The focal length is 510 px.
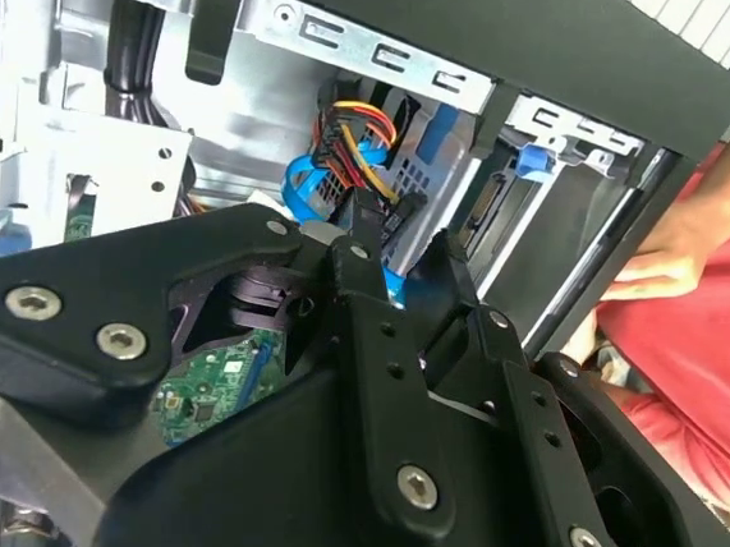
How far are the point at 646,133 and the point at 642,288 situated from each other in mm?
332

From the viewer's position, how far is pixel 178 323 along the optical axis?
0.307 feet

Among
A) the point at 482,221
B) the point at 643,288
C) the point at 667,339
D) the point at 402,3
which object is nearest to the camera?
the point at 402,3

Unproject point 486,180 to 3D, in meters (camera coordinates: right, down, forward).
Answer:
(0.051, -0.039, 0.213)

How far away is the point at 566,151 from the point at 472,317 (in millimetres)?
123

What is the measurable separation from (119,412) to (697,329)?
2.631 feet

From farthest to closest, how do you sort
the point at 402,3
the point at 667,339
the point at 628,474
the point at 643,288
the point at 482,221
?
the point at 667,339, the point at 643,288, the point at 482,221, the point at 402,3, the point at 628,474

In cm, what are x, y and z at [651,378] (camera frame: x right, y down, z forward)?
(42.3, 15.6, 74.7)

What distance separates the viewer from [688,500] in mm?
90

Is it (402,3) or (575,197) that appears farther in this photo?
(575,197)

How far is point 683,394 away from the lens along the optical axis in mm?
712

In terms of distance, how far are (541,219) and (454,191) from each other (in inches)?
3.86

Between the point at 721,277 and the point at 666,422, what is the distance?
0.724ft

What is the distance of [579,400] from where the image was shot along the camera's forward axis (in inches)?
4.35

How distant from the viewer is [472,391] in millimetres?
108

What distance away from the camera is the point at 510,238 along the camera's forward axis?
23.5 centimetres

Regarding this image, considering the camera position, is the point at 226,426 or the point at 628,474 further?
the point at 628,474

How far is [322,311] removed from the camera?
10.8 centimetres

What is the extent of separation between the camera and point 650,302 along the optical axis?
74.5 cm

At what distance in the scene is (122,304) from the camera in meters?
0.07

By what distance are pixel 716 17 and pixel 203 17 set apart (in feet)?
1.59

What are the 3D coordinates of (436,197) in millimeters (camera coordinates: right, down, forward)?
(32, -34, 224)

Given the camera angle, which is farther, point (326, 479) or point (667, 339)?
point (667, 339)
